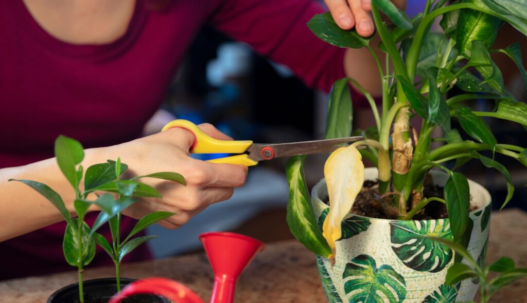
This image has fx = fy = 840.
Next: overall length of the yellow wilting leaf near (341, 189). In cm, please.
About 9 centimeters, I think.

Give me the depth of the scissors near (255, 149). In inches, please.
Close to 28 inches.

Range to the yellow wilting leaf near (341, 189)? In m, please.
It's about 0.63 meters away.

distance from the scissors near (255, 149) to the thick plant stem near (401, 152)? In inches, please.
Looks like 5 inches.

